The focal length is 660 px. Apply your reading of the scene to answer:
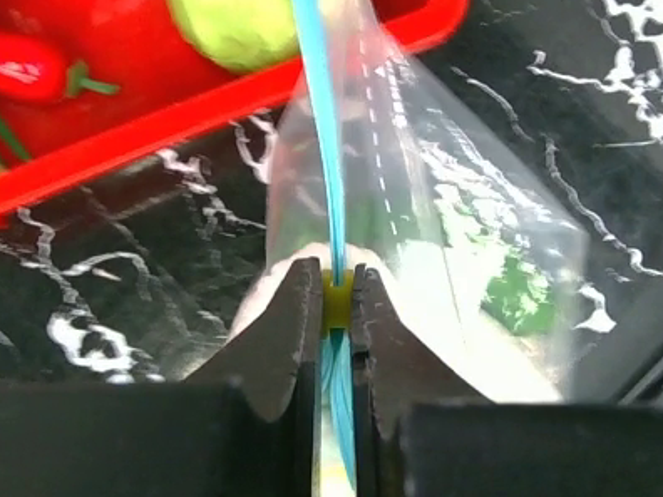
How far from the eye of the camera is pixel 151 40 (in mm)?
321

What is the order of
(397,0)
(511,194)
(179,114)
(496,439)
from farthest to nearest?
(511,194), (397,0), (179,114), (496,439)

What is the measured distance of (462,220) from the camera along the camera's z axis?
322 mm

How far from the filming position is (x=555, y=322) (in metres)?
0.329

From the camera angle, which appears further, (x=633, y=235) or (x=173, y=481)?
(x=633, y=235)

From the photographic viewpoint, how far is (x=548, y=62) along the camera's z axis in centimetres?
32.4

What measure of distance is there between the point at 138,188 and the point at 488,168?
0.577 feet

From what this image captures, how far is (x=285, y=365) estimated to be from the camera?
0.091 meters

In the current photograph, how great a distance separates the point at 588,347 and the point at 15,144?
11.94 inches

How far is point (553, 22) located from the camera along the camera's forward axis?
323 millimetres

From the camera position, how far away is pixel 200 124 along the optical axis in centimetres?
25.0

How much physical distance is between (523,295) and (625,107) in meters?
0.109

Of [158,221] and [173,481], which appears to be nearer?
[173,481]

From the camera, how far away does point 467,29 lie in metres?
0.323

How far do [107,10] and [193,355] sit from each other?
7.01 inches

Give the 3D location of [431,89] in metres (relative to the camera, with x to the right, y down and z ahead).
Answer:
(0.050, -0.080, 0.322)

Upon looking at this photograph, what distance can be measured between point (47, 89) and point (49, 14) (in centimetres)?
4.9

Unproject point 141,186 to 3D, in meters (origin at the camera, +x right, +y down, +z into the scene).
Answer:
(-0.096, -0.032, 0.330)

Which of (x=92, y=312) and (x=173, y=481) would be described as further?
(x=92, y=312)

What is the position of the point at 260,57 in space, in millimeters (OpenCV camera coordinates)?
(-29, -78, 262)

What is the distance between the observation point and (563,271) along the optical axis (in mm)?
328

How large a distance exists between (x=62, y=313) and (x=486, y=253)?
214 mm

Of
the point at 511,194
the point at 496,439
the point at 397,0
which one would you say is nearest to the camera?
the point at 496,439
